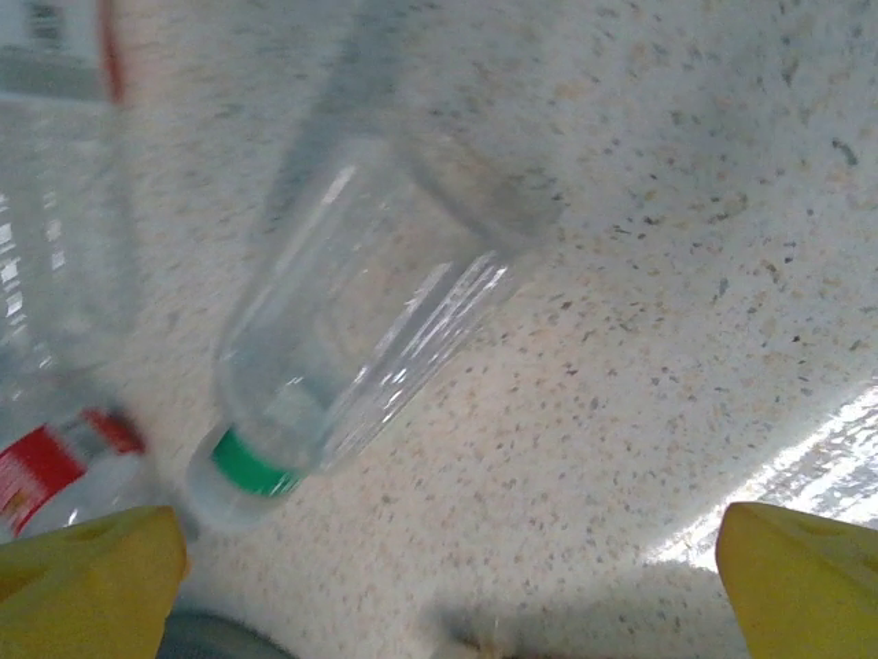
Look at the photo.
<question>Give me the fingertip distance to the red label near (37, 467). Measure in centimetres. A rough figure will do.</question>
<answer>23cm</answer>
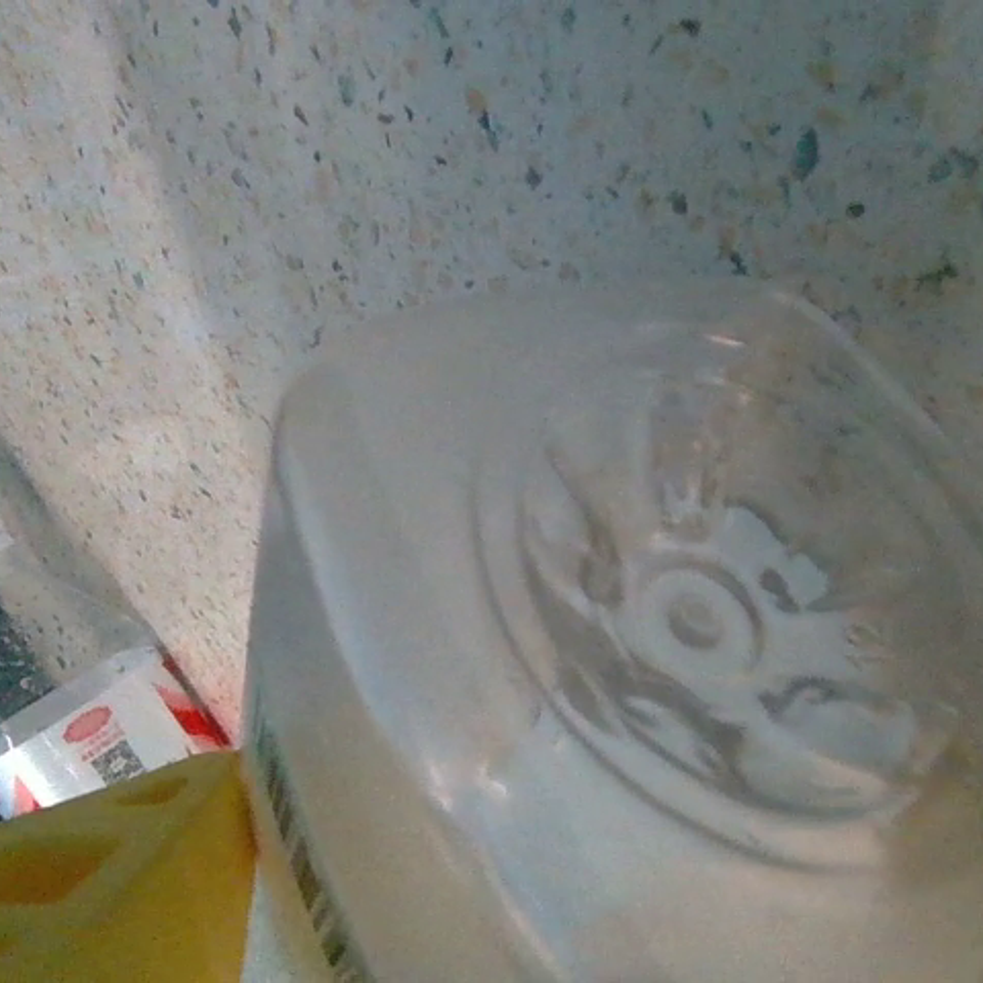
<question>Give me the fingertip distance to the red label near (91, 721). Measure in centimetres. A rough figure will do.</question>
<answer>22cm</answer>
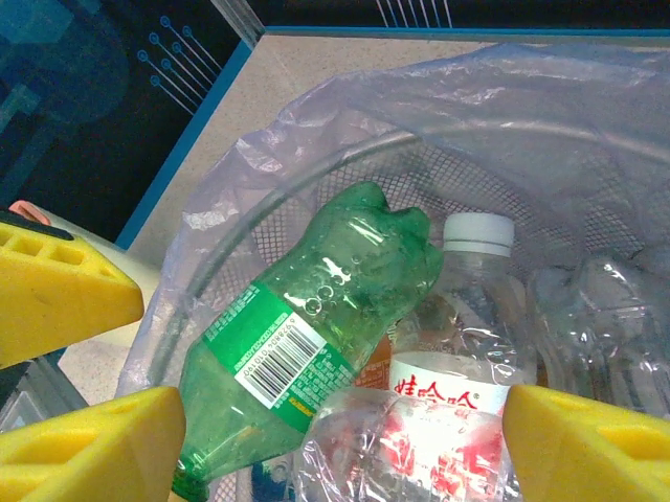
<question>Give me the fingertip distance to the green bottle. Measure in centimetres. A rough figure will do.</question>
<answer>6cm</answer>
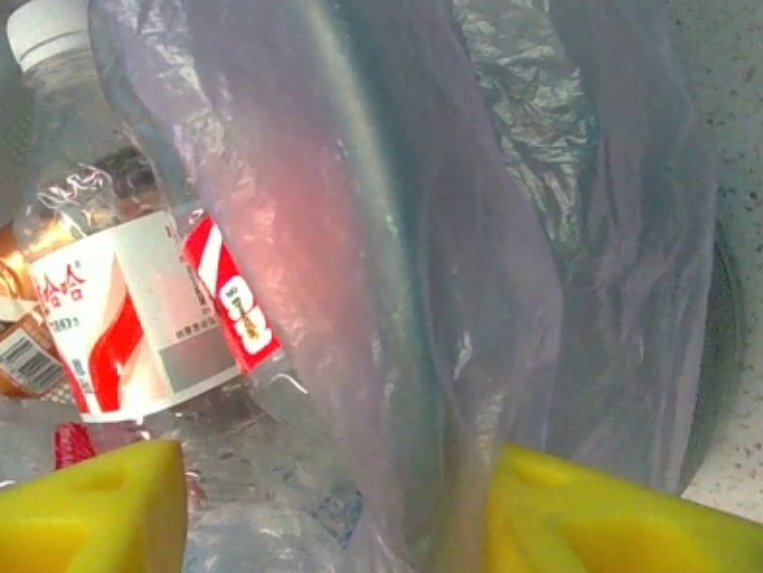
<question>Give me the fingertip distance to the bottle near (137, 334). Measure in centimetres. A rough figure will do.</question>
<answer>11cm</answer>
